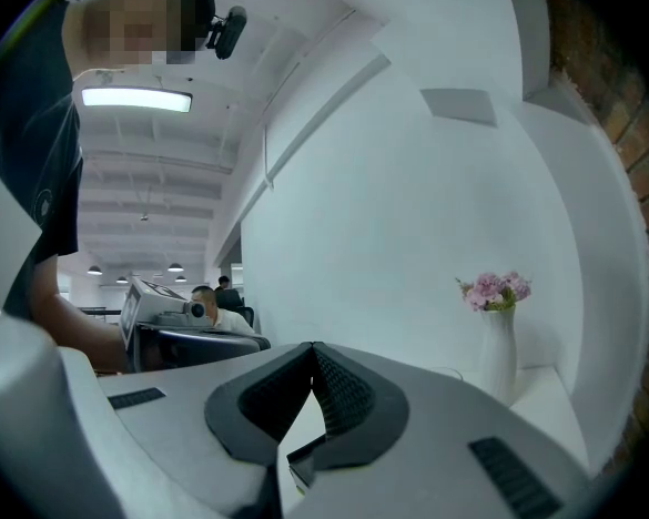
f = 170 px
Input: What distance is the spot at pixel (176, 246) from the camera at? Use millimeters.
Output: 4186 millimeters
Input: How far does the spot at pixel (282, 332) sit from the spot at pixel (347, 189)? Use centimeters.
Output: 112.4 centimeters
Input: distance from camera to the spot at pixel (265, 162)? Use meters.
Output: 1.397 meters
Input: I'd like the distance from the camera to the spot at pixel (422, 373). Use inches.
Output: 2.8 inches
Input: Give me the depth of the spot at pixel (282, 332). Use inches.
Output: 49.1 inches
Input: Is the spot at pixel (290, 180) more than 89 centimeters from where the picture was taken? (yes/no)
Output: yes
